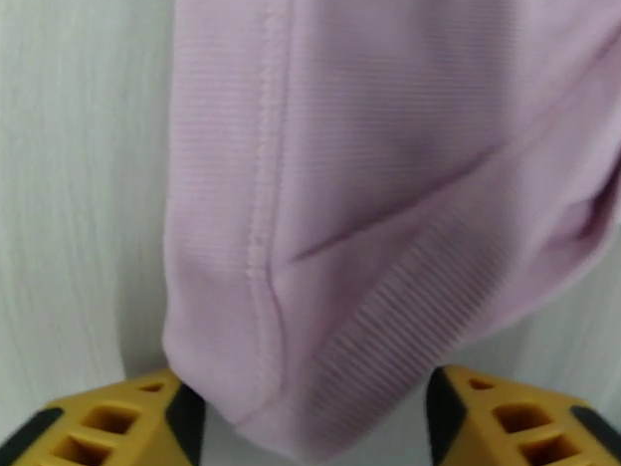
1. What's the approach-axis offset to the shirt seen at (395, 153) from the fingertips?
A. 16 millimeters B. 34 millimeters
B. 34 millimeters
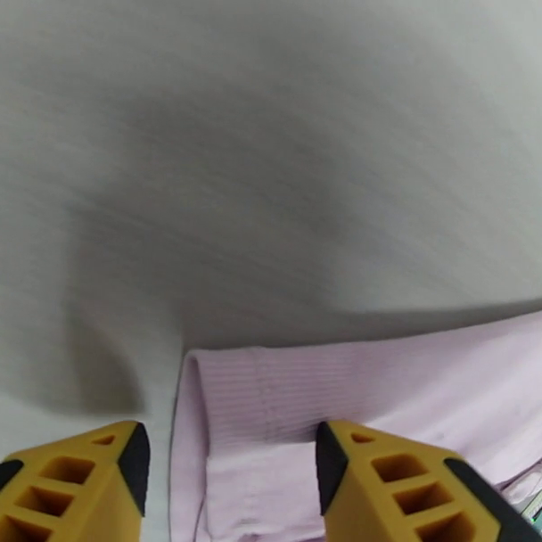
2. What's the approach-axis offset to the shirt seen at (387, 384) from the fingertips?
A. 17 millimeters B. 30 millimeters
A. 17 millimeters
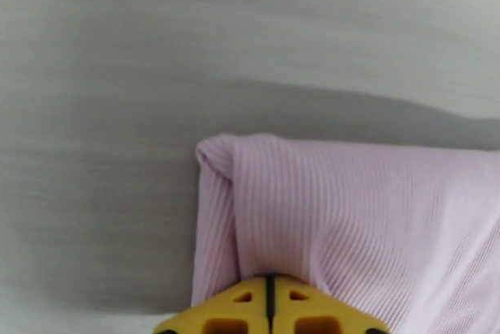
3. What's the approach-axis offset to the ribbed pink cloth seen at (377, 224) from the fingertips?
11 millimeters
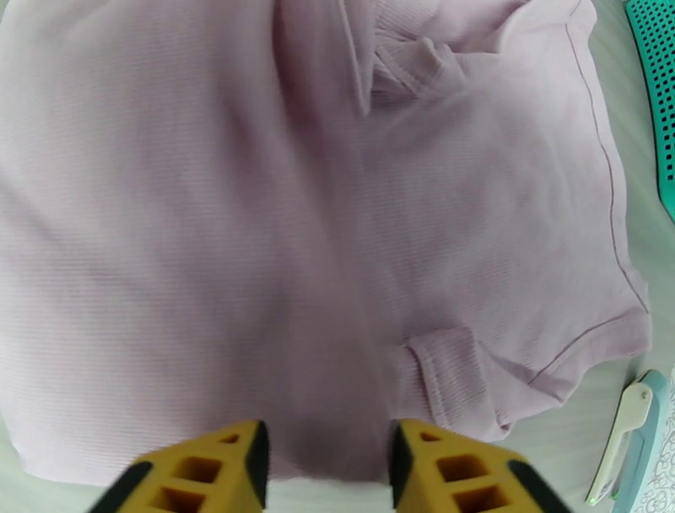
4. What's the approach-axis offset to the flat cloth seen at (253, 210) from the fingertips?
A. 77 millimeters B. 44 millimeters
B. 44 millimeters
